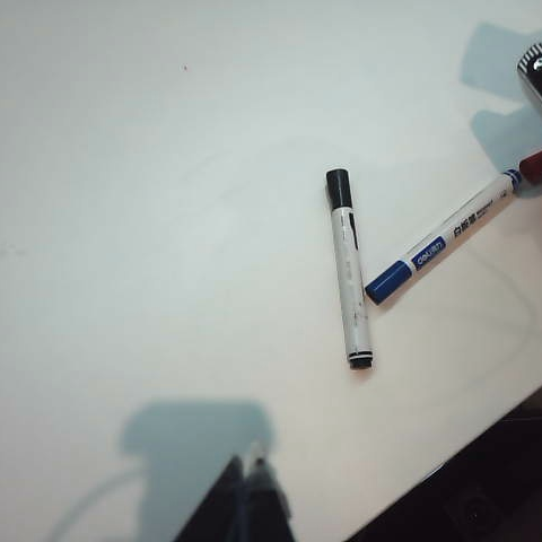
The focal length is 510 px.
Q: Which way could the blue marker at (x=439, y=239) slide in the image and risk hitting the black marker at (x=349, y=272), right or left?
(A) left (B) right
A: (A)
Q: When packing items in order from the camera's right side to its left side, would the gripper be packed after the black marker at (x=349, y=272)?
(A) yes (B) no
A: (A)
